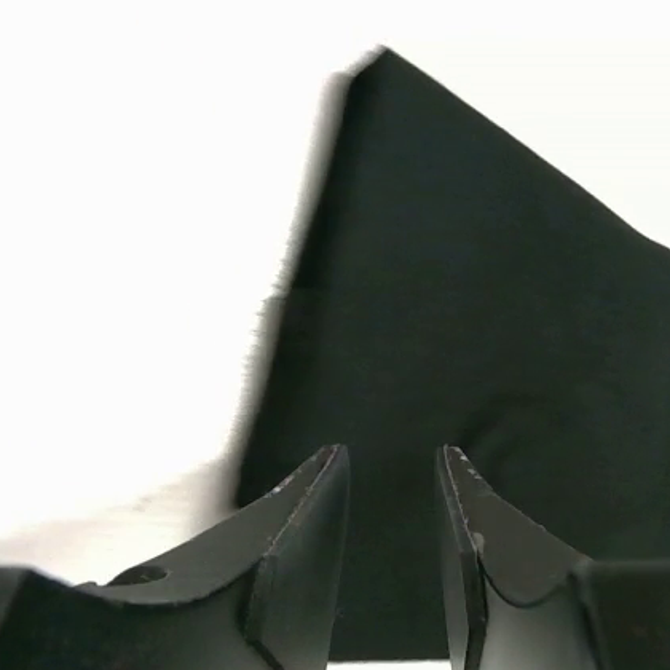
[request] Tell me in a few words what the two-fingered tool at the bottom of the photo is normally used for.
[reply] Gripping and picking up objects
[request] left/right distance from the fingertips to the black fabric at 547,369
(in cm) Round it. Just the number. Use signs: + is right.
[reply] 5
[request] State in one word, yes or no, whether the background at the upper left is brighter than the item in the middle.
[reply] Yes
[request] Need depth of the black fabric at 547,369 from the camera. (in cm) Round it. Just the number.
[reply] 21
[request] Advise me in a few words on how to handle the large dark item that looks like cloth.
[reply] Pinch an edge and lift gently
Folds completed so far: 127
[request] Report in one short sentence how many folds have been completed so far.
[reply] 127 folds have been completed so far.
